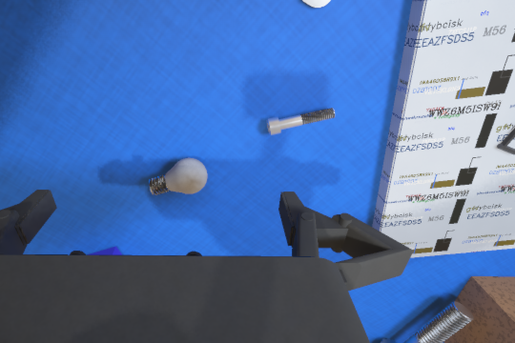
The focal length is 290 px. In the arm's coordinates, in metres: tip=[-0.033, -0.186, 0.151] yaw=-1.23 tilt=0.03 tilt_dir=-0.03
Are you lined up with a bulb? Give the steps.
Bulb: at (180, 178)
Going straight down, the gripper lands at: (186, 127)
Gap right in the image ≈ -0.004 m
Gap up in the image ≈ -0.028 m
Image right, in the arm's axes = (cos(yaw), sin(yaw)) = (cos(-1.23), sin(-1.23)) = (0.334, -0.942)
Image up, in the arm's axes = (-sin(yaw), cos(yaw)) = (0.942, 0.334)
Move = gap right · image right + gap up · image up = -0.004 · (0.334, -0.942) + (-0.028) · (0.942, 0.334) = (-0.028, -0.006) m
Target = tip + move = (-0.033, -0.186) + (-0.028, -0.006) = (-0.061, -0.192) m
Length of the move = √((-0.028)² + (-0.006)²) = 0.029 m
Lined up (within 0.02 m)? 0.029 ≥ 0.02, so no
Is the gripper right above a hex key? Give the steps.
Hex key: at (512, 136)
Going straight down, the gripper lands at: (186, 127)
Gap right in the image ≈ 0.230 m
Gap up in the image ≈ 0.000 m
Image right, in the arm's axes = (cos(yaw), sin(yaw)) = (cos(-1.23), sin(-1.23)) = (0.334, -0.942)
Image up, in the arm's axes = (-sin(yaw), cos(yaw)) = (0.942, 0.334)
Move = gap right · image right + gap up · image up = 0.230 · (0.334, -0.942) + 0.000 · (0.942, 0.334) = (0.077, -0.217) m
Target = tip + move = (-0.033, -0.186) + (0.077, -0.217) = (0.044, -0.403) m
Length of the move = √(0.077² + (-0.217)²) = 0.230 m
Lined up (within 0.02 m)? 0.230 ≥ 0.02, so no
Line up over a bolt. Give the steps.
Bolt: at (298, 120)
Going straight down, the gripper lands at: (186, 127)
Gap right in the image ≈ 0.079 m
Gap up in the image ≈ 0.009 m
Image right, in the arm's axes = (cos(yaw), sin(yaw)) = (cos(-1.23), sin(-1.23)) = (0.334, -0.942)
Image up, in the arm's axes = (-sin(yaw), cos(yaw)) = (0.942, 0.334)
Move = gap right · image right + gap up · image up = 0.079 · (0.334, -0.942) + 0.009 · (0.942, 0.334) = (0.035, -0.071) m
Target = tip + move = (-0.033, -0.186) + (0.035, -0.071) = (0.002, -0.257) m
Length of the move = √(0.035² + (-0.071)²) = 0.079 m
Lined up to begin with (within 0.02 m)? 0.079 ≥ 0.02, so no
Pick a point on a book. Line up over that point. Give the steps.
Book: at (458, 131)
Going straight down, the gripper lands at: (186, 127)
Gap right in the image ≈ 0.193 m
Gap up in the image ≈ 0.003 m
Image right, in the arm's axes = (cos(yaw), sin(yaw)) = (cos(-1.23), sin(-1.23)) = (0.334, -0.942)
Image up, in the arm's axes = (-sin(yaw), cos(yaw)) = (0.942, 0.334)
Move = gap right · image right + gap up · image up = 0.193 · (0.334, -0.942) + 0.003 · (0.942, 0.334) = (0.067, -0.181) m
Target = tip + move = (-0.033, -0.186) + (0.067, -0.181) = (0.034, -0.367) m
Length of the move = √(0.067² + (-0.181)²) = 0.193 m
Lined up to begin with (within 0.02 m)? 0.193 ≥ 0.02, so no
